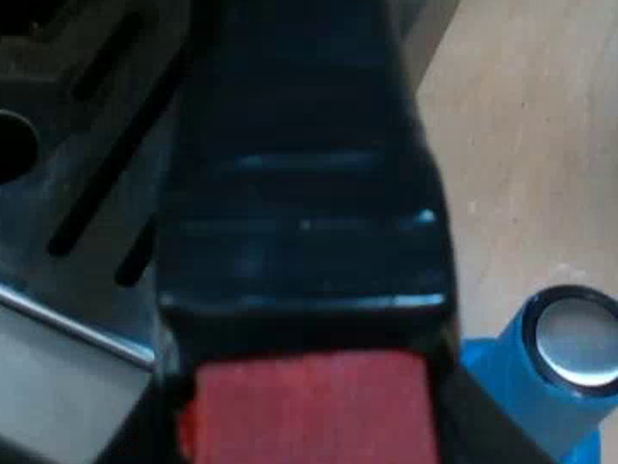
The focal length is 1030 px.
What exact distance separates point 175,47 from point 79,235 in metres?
0.054

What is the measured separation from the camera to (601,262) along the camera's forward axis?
0.291 metres

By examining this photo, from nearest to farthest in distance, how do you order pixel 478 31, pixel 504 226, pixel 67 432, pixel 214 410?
1. pixel 214 410
2. pixel 67 432
3. pixel 504 226
4. pixel 478 31

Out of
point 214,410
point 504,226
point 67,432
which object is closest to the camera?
point 214,410

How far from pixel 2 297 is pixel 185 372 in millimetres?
127

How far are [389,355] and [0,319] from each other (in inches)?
5.26

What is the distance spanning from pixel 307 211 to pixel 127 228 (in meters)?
0.130

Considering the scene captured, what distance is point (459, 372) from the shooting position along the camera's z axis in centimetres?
10.8

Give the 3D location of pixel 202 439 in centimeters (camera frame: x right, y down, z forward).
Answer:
(-0.9, 1.7, 8.4)

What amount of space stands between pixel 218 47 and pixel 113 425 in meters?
0.038

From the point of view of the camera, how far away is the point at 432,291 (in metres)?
0.088

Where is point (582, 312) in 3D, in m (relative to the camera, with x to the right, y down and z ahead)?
(0.052, 0.015, 0.203)

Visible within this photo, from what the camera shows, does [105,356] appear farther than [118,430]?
Yes

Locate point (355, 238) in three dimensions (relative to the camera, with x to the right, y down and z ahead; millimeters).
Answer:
(4, 1, 89)

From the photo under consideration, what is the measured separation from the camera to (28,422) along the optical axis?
7.74 inches

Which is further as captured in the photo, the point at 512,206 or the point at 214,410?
the point at 512,206

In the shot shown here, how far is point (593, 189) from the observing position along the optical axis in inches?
11.93

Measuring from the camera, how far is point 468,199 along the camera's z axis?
0.972 ft

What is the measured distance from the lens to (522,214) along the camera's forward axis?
0.296m

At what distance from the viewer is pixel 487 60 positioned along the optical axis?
1.059 ft

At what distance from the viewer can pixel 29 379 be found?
200mm

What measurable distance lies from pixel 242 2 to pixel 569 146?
223mm
